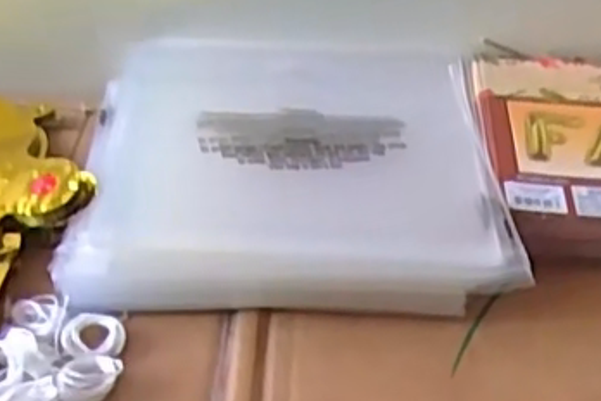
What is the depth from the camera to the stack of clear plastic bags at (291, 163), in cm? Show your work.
Edges: (53, 265), (533, 271)
Real span across the view ≈ 27.3 cm
Span in the image = √((533 - 53)² + (271 - 265)²) = 480 px
Focal length ≈ 980 px
Depth = focal length · real span / span in the image = 980 · 27.3 / 480 = 55.7 cm
